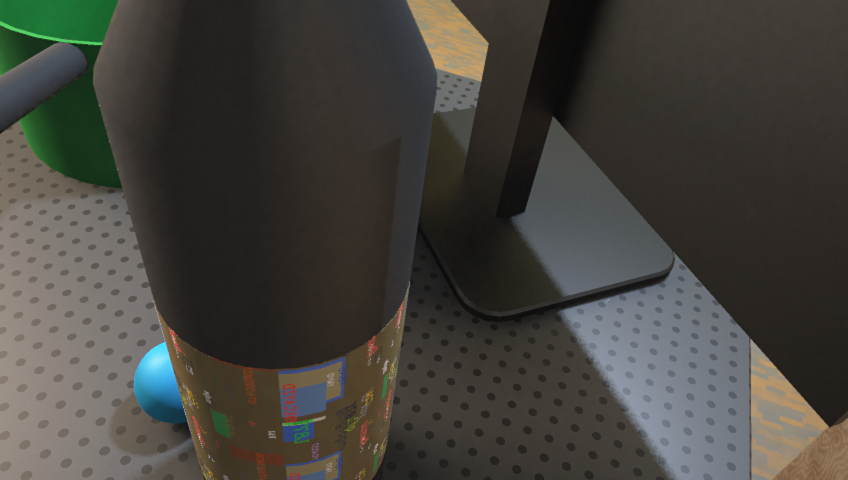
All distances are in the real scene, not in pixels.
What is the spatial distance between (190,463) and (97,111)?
0.235 meters

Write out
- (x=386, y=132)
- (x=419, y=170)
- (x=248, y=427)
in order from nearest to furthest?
1. (x=386, y=132)
2. (x=419, y=170)
3. (x=248, y=427)

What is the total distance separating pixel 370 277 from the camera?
185mm

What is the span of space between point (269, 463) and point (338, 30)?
0.542ft

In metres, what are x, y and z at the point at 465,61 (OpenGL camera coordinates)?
(0.133, 0.574, -2.099)

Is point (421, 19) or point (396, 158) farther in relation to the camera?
point (421, 19)

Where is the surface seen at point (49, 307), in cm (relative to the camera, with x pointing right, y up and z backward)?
(-22.3, -4.0, -39.0)

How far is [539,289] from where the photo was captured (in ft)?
1.410

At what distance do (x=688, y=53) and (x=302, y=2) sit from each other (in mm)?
234

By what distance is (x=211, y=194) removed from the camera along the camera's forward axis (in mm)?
149

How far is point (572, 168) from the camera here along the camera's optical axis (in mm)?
528

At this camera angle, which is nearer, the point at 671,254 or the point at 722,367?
the point at 722,367

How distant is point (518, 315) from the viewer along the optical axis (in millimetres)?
418

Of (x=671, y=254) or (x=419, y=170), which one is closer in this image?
(x=419, y=170)

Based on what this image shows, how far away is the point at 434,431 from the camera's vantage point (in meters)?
0.360

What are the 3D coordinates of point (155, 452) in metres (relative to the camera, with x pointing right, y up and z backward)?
(-0.137, -0.109, -0.334)

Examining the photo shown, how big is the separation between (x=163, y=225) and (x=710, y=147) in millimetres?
251

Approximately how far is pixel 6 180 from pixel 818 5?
1.627ft

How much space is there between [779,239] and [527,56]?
7.09 inches

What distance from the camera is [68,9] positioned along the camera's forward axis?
1.749 feet

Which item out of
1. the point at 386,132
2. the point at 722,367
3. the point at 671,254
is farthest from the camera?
the point at 671,254

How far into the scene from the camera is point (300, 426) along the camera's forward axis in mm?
223

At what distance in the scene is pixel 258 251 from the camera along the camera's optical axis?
161 mm
